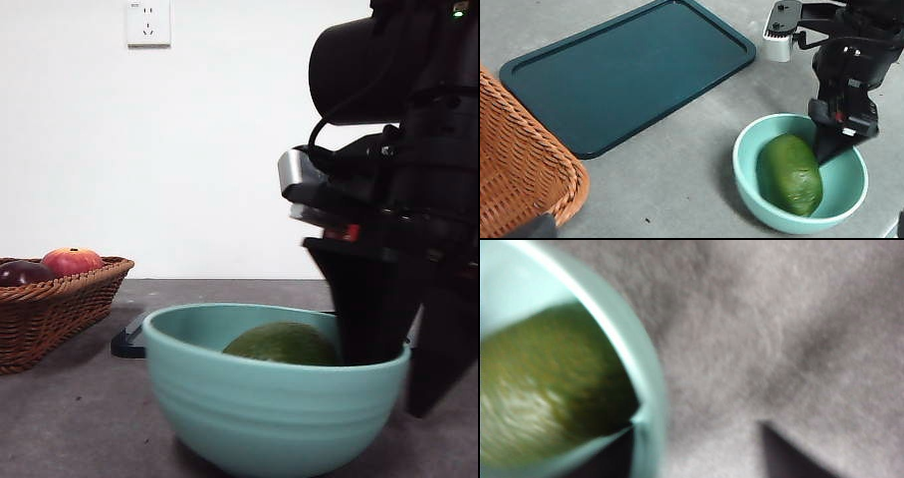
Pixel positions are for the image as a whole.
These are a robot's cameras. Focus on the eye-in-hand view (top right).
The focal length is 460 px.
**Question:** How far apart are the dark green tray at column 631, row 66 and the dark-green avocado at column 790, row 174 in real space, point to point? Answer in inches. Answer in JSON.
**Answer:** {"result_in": 9.5}

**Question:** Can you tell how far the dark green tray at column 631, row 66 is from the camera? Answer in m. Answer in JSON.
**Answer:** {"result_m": 0.543}

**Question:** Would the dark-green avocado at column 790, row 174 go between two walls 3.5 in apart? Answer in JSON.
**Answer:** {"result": true}

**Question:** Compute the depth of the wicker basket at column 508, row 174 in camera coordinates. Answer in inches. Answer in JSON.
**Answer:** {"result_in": 16.3}

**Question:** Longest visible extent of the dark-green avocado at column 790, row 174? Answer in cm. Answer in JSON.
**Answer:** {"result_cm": 7.6}

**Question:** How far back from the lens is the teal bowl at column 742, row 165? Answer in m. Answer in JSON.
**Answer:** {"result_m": 0.441}

